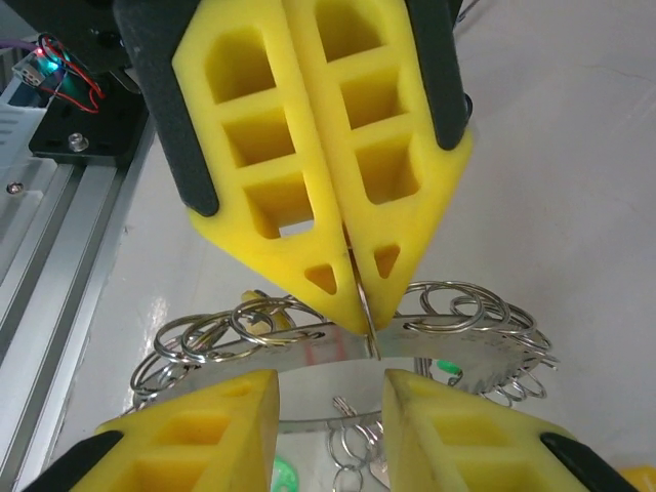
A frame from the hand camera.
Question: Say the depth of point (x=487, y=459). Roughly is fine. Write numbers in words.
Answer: six centimetres

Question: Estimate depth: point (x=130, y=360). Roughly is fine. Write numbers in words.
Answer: twenty-two centimetres

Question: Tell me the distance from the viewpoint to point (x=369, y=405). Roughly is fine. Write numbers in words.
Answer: twenty-two centimetres

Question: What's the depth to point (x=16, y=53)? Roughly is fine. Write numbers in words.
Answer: thirty-four centimetres

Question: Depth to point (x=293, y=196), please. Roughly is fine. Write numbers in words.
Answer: eight centimetres

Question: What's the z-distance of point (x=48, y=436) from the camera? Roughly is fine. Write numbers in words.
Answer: twenty centimetres

